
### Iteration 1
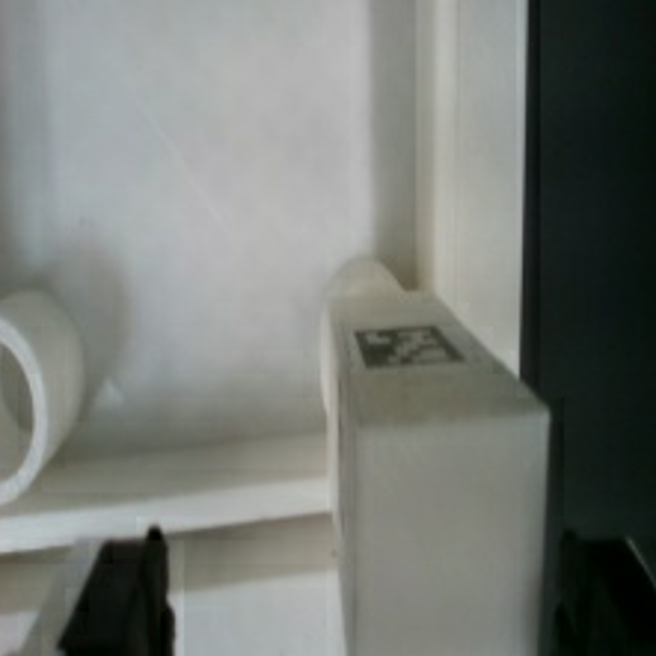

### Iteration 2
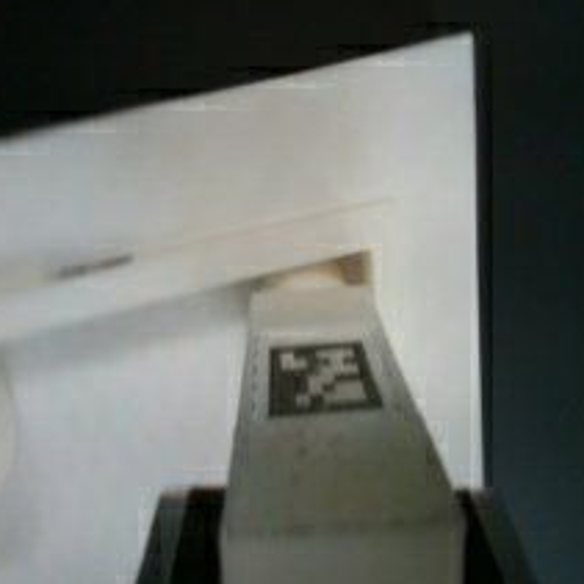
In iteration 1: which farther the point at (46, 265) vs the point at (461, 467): The point at (46, 265).
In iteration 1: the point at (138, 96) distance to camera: 15.6 centimeters.
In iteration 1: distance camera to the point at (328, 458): 15.6 centimeters.
